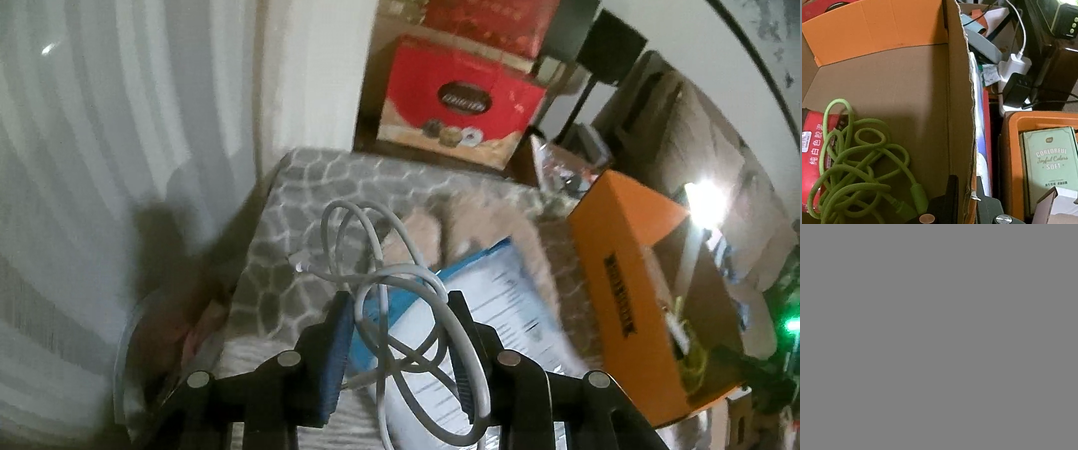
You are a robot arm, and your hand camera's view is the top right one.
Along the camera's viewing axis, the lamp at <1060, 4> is 0.267 m out.
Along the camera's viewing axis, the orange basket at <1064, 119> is 0.264 m out.
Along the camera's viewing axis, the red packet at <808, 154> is 0.152 m out.
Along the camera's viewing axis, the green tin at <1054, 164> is 0.224 m out.
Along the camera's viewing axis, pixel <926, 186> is 0.169 m out.
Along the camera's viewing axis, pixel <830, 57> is 0.297 m out.
